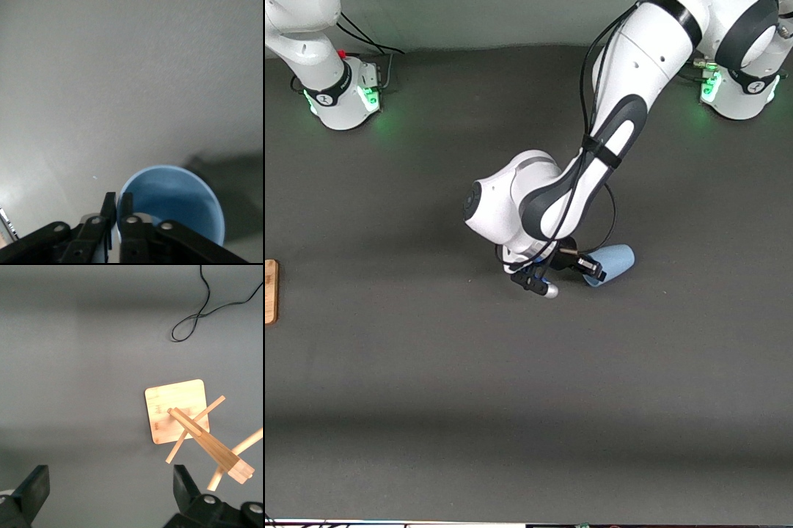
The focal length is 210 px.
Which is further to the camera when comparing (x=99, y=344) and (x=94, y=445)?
(x=94, y=445)

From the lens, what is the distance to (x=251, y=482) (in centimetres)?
64.2

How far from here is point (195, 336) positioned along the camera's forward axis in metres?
0.574

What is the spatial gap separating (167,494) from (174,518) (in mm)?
609

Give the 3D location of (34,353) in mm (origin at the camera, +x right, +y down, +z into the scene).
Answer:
(-262, -117, 561)

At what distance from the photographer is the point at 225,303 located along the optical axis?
0.566m

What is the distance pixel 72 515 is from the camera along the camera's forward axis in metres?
0.633

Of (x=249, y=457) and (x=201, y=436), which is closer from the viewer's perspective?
(x=201, y=436)

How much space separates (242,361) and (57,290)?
530mm

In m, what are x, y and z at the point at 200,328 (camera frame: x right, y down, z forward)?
(0.184, -0.180, 0.572)

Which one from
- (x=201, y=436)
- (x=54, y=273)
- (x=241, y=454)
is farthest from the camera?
(x=241, y=454)

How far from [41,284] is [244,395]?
62.4 cm

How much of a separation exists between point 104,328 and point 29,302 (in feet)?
0.687

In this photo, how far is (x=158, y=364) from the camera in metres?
0.580

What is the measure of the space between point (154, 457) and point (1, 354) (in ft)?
1.697

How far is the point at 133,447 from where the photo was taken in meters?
0.610

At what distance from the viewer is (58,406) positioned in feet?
1.915

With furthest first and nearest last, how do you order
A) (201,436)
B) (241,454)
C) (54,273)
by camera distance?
1. (241,454)
2. (54,273)
3. (201,436)

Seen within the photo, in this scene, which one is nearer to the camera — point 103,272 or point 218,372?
point 103,272

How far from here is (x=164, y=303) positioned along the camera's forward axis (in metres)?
0.559

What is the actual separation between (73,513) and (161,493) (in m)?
0.273

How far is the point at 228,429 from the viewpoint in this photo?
0.615m

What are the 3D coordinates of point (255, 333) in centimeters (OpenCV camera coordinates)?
(33.0, -16.9, 58.0)
